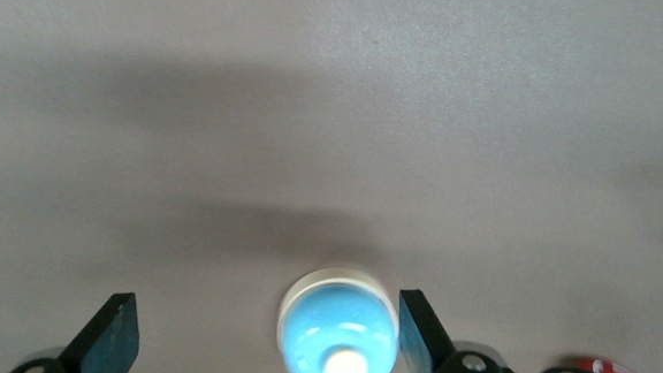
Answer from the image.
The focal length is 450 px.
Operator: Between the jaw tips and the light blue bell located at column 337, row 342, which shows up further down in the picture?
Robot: the light blue bell located at column 337, row 342
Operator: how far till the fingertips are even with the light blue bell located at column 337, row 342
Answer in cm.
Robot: 4.3
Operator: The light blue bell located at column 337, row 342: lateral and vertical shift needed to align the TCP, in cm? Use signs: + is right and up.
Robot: [3.1, -4.4]
